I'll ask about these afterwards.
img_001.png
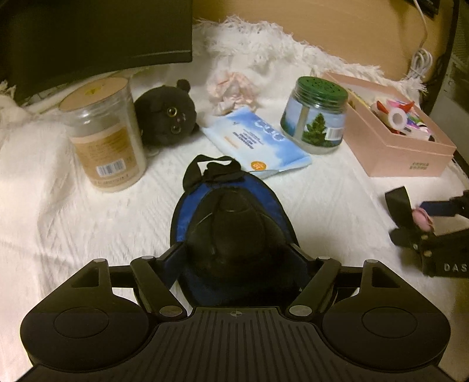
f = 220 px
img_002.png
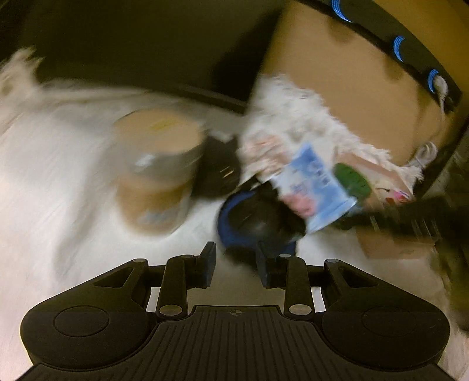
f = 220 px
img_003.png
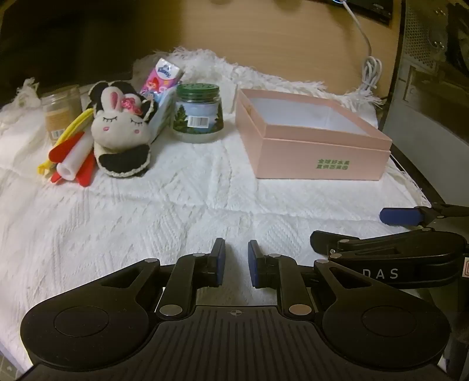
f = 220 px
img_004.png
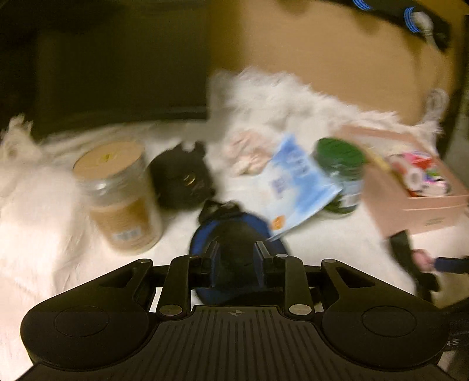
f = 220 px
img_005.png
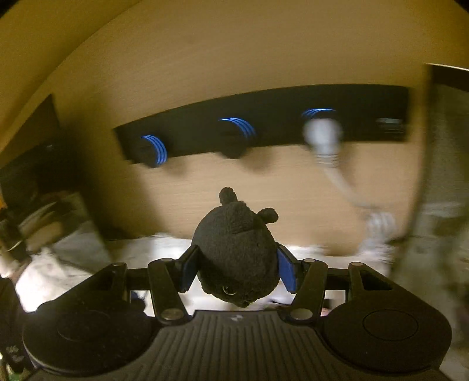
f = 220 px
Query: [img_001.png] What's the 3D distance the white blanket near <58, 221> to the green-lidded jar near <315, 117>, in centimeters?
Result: 30.5
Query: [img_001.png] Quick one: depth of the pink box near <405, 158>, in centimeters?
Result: 22.5
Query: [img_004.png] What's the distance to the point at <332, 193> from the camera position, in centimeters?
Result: 20.2
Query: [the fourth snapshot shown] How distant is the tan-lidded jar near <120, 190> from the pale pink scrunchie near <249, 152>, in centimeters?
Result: 19.2
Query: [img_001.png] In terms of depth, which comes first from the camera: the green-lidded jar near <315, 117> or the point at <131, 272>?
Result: point at <131, 272>
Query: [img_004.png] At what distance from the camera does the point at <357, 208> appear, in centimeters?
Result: 27.5
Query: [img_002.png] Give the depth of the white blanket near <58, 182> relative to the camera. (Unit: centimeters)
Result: 17.2
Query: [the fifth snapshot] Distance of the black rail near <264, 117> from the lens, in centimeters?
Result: 29.3
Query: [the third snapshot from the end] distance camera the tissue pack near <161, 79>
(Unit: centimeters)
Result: 33.0
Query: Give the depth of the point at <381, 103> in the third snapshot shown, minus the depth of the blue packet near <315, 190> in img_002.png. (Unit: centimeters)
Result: 10.8
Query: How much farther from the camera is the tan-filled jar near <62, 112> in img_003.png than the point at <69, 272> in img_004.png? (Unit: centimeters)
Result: 8.0
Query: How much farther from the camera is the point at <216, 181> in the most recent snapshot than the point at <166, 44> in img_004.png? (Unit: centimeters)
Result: 16.6
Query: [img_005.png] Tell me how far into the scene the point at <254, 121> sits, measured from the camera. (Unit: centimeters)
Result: 29.9
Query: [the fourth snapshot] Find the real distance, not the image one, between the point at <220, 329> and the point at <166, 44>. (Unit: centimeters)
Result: 30.2
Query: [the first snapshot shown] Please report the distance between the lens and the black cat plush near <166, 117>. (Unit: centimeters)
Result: 22.2
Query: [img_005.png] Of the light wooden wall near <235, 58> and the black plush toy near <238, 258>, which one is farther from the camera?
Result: light wooden wall
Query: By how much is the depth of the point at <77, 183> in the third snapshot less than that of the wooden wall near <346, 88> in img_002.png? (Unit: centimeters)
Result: 14.1
